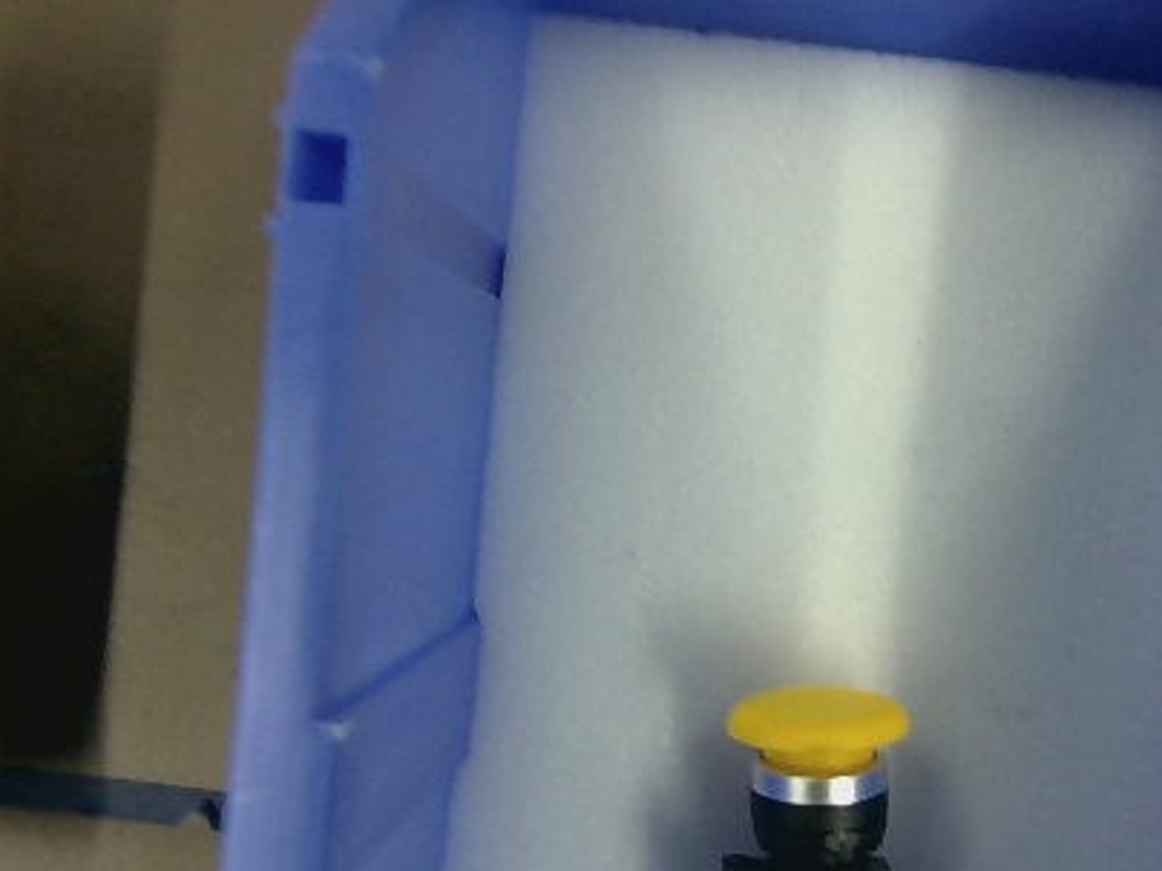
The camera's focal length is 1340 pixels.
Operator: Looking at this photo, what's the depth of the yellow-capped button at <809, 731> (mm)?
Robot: I'd estimate 280 millimetres.
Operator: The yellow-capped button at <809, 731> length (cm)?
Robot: Somewhere around 3.8 centimetres.
